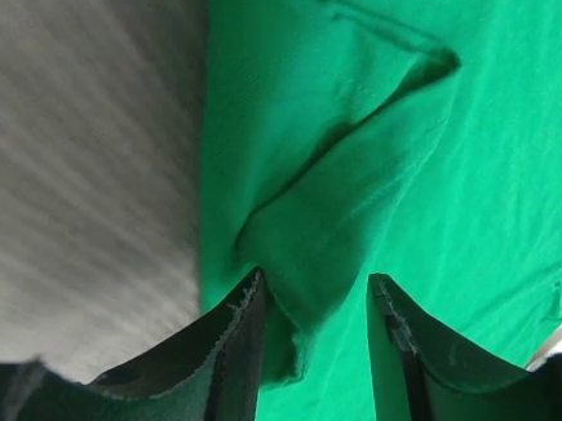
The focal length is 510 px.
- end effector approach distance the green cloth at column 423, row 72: 6.1 centimeters.
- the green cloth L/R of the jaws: Right.
